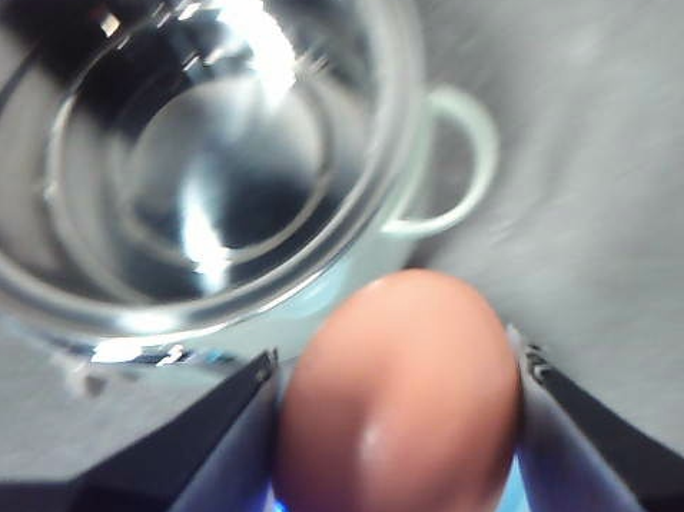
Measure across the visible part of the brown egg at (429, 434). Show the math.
Actual size ≈ 4.2 cm
Opposite edges: (282, 413), (513, 446)
Size in pixels = √((513 − 282)² + (446 − 413)²) = 233 px
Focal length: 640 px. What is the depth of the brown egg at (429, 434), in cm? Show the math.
Depth = focal length × actual size ÷ size in pixels = 640 × 4.2 ÷ 233 = 11.5 cm
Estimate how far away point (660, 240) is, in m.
0.400
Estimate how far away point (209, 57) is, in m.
0.398
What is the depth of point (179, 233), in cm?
38.9
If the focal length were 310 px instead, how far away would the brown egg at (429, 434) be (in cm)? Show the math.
Depth = focal length × actual size ÷ size in pixels = 310 × 4.2 ÷ 233 = 5.6 cm
